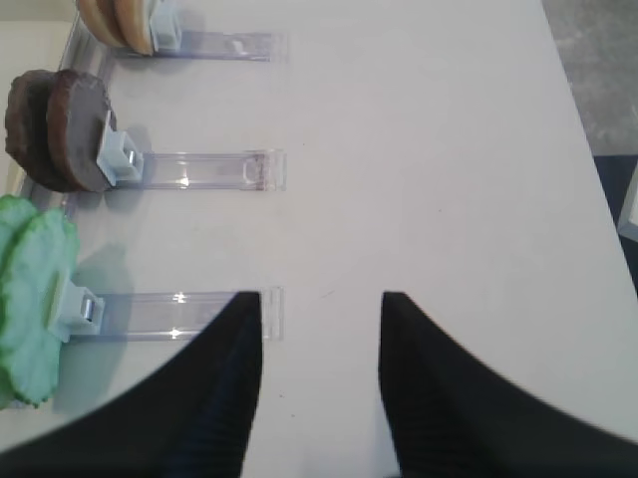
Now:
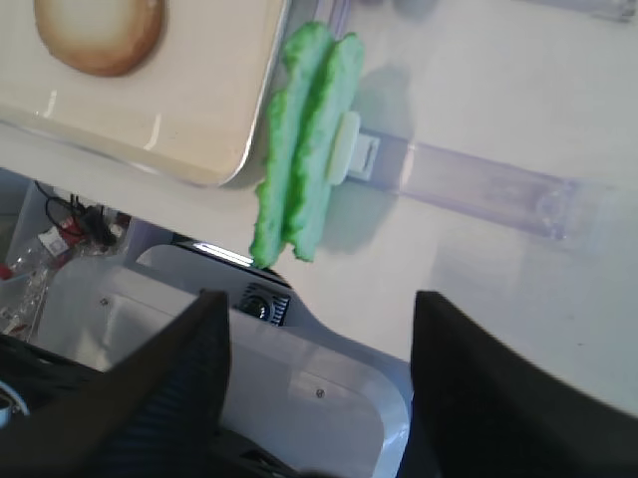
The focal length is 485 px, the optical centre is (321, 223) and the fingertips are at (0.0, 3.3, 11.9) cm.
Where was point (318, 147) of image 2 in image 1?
[22, 275]
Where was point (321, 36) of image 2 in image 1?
[24, 205]
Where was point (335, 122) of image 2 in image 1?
[48, 275]
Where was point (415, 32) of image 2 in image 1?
[126, 220]
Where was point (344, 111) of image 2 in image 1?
[58, 269]
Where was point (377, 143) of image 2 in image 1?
[101, 302]
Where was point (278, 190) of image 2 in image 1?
out of view
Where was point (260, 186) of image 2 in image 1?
out of view
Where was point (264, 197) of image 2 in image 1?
out of view
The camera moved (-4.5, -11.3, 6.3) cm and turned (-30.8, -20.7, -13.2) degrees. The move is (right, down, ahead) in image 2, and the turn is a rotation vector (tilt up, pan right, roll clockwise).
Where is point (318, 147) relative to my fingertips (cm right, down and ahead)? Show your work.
In image 1: (22, 275)
Lens distortion: small
With the camera's turn undone = (22, 275) rotated by (30.8, 20.7, 13.2) degrees = (235, -40)
Parallax in y = -40 - 147 = -187 px
Pixels from centre = -40 - 223 = -263 px
Depth = (focal length · move down - pixels from centre · move ahead) / parallax = (485 · (-11.3) - (-263) · 6.3) / (-187) = (-5480.5 - (-1656.9)) / (-187) = -3823.6 / (-187) = 20.4 cm
Right of the camera = (x - centre x) · depth / focal length = (318 - 321) · 20.4 / 485 = -0.1 cm
Down from the camera = (y - centre y) · depth / focal length = (147 - 223) · 20.4 / 485 = -3.2 cm
From the fingertips = (right, down, depth) - fingertips = (-0.1, -3.2, 20.4) - (0.0, 3.3, 11.9) = (-0.1, -6.5, 8.5) cm
Between the fingers? no
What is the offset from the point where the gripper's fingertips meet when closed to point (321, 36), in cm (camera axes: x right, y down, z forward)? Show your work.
In image 1: (24, 205)
Lens distortion: small
With the camera's turn undone = (24, 205) rotated by (30.8, 20.7, 13.2) degrees = (239, -123)
Parallax in y = -123 - 36 = -159 px
Pixels from centre = -123 - 223 = -346 px
Depth = (focal length · move down - pixels from centre · move ahead) / parallax = (485 · (-11.3) - (-346) · 6.3) / (-159) = (-5480.5 - (-2179.8)) / (-159) = -3300.7 / (-159) = 20.8 cm
Right of the camera = (x - centre x) · depth / focal length = (321 - 321) · 20.8 / 485 = 0.0 cm
Down from the camera = (y - centre y) · depth / focal length = (36 - 223) · 20.8 / 485 = -8.0 cm
From the fingertips = (right, down, depth) - fingertips = (0.0, -8.0, 20.8) - (0.0, 3.3, 11.9) = (0.0, -11.3, 8.9) cm
Between the fingers? no
